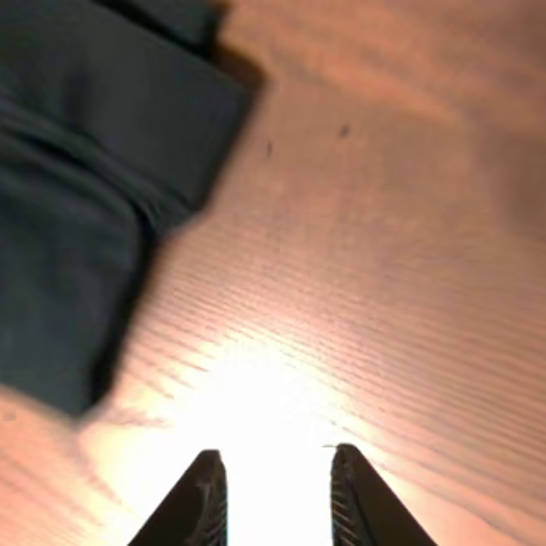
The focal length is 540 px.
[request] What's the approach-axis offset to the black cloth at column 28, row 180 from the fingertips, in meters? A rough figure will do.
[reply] 0.23 meters
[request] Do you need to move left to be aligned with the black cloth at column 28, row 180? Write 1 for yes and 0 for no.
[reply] 1
